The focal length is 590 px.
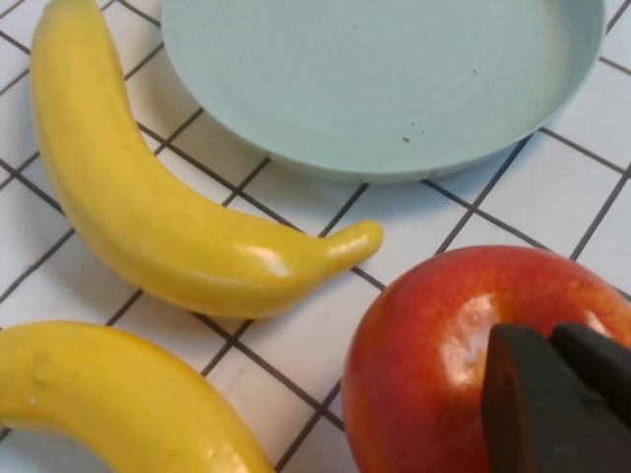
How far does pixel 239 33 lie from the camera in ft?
0.872

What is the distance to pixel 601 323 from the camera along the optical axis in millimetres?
130

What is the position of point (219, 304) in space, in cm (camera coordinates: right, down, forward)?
(-2.9, 1.9, 18.6)

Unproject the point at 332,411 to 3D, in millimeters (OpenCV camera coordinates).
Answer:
(7, 54, 193)

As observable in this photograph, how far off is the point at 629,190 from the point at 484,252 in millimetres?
112

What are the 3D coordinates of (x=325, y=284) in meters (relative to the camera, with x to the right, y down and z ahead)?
(0.005, 0.014, 0.212)

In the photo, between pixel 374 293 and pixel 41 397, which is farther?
pixel 374 293

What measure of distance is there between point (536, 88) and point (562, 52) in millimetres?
22

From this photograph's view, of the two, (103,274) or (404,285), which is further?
(103,274)

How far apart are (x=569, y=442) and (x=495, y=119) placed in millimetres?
185

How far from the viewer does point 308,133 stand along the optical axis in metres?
0.239

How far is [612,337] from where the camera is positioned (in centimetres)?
12.7

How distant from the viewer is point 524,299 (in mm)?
135

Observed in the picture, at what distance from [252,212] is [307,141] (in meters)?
0.037

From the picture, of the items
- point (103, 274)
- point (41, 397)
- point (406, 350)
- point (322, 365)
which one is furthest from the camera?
point (103, 274)

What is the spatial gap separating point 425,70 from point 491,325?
0.494ft

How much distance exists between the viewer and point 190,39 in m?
0.259

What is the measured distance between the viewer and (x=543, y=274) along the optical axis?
5.45 inches

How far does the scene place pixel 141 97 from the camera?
258 mm

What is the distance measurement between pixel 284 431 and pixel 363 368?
0.066 meters

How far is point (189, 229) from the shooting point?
0.186m

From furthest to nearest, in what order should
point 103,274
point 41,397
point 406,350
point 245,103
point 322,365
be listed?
point 245,103 > point 103,274 > point 322,365 > point 41,397 > point 406,350

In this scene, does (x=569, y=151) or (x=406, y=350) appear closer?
(x=406, y=350)
